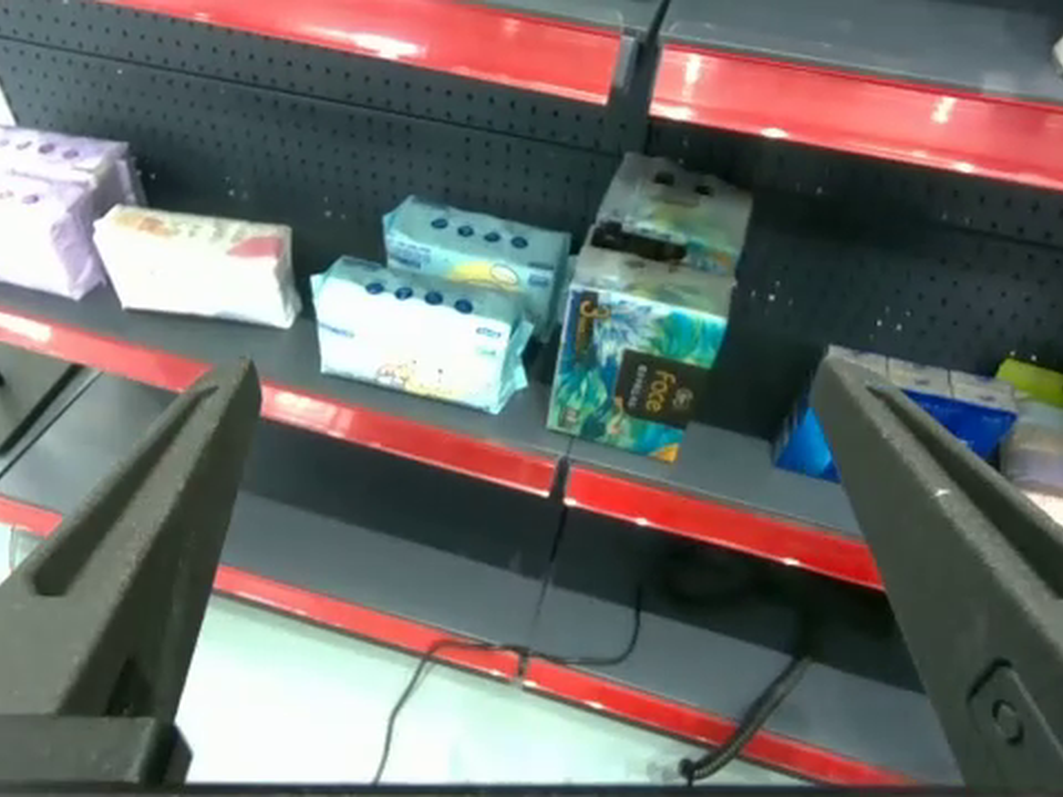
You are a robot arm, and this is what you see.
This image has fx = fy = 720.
Input: With the gripper opened to 6.2 cm, will the teal box seen at [647, 308] fit between the fingers?
Output: no
Input: Edge to edge, how wide is the blue tissue pack seen at [426, 333], in cm? Roughly is fine.
Output: Around 12 cm, I'd say.
Input: The teal box seen at [647, 308] to the blue tissue pack seen at [426, 333], how far, in cm? Roughly is fine.
Output: Roughly 22 cm.
